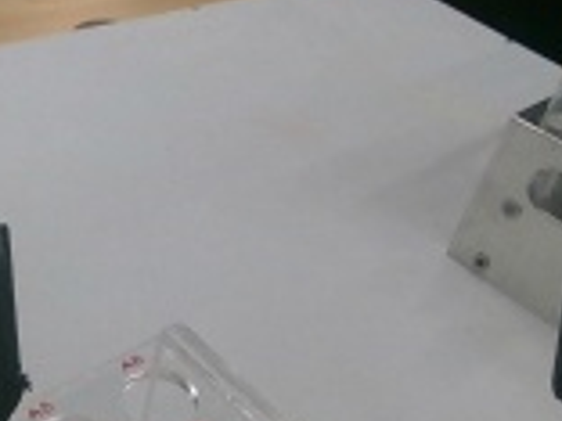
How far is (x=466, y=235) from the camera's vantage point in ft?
1.158

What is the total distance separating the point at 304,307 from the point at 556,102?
0.128 metres

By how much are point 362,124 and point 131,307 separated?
0.202m

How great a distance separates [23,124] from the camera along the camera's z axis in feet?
1.217

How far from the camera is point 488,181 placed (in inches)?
13.29

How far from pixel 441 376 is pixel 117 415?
0.167 meters

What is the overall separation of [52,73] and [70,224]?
0.415ft

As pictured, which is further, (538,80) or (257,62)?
(538,80)

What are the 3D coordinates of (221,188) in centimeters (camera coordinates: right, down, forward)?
(-2.8, -1.0, 36.5)

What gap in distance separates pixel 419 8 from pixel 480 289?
1.038 ft

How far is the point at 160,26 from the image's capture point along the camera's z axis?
0.486 m

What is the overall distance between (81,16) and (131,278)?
0.905ft

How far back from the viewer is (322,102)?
1.486 ft

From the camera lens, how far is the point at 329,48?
1.687ft

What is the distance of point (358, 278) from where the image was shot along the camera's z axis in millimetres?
335

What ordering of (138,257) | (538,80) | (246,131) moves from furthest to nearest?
1. (538,80)
2. (246,131)
3. (138,257)

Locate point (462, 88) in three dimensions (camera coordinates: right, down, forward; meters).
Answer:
(0.112, -0.076, 0.510)

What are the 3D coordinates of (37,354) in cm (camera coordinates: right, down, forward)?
(-8.4, 5.0, 26.1)

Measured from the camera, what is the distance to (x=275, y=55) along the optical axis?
0.488m

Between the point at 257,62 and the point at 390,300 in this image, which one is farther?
the point at 257,62

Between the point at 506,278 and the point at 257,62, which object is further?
the point at 257,62

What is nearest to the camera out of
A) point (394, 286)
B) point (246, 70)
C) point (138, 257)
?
point (138, 257)

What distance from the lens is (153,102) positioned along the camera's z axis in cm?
41.2
